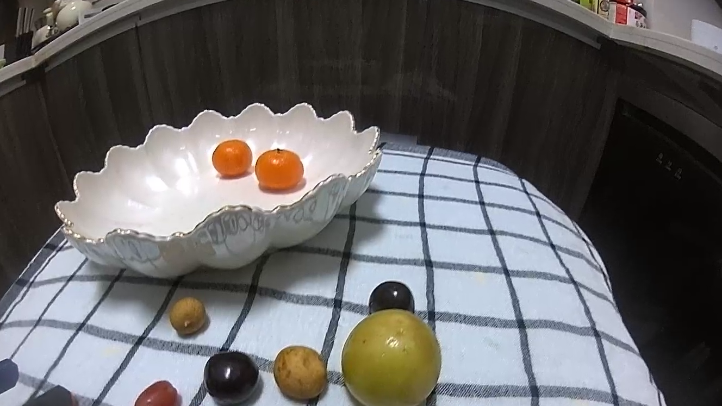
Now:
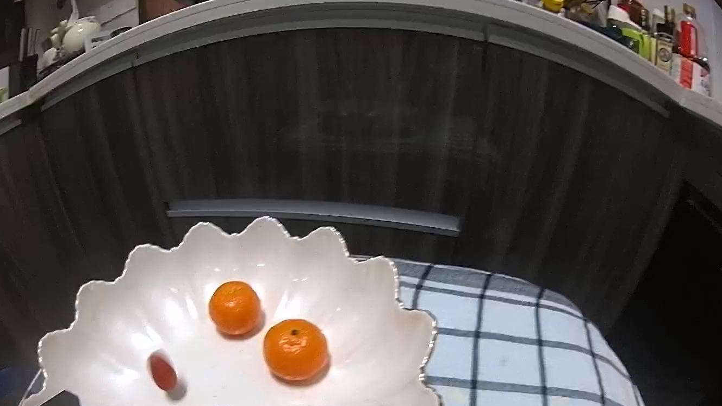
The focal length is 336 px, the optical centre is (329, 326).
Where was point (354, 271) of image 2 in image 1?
[322, 126]
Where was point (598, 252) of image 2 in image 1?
[546, 166]
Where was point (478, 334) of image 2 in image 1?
[423, 175]
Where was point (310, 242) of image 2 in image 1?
[290, 115]
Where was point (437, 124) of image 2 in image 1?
[391, 61]
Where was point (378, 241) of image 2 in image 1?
hidden
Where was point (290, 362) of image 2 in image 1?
[274, 173]
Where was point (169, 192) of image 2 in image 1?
hidden
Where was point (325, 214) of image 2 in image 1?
hidden
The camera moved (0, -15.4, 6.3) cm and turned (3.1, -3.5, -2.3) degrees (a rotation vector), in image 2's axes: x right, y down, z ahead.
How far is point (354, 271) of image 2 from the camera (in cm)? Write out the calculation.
In image 1: (322, 126)
Lens distortion: too large to triangulate
Depth ≈ 25.9 cm
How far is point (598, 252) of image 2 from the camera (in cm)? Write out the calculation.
In image 1: (546, 166)
Lens distortion: too large to triangulate
Depth ≈ 47.5 cm
